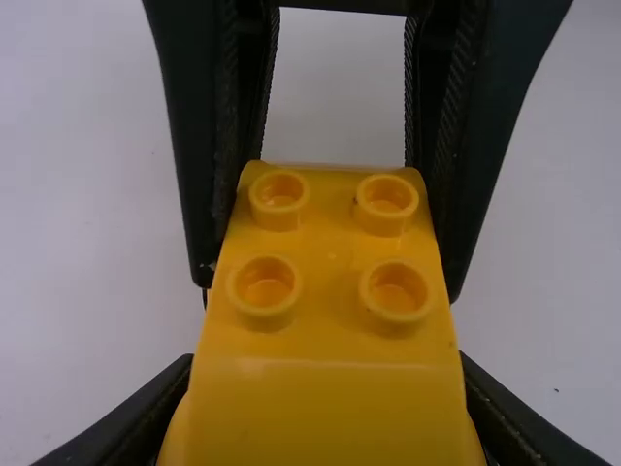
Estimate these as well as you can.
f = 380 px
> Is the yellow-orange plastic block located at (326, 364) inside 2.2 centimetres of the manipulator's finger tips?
Nope
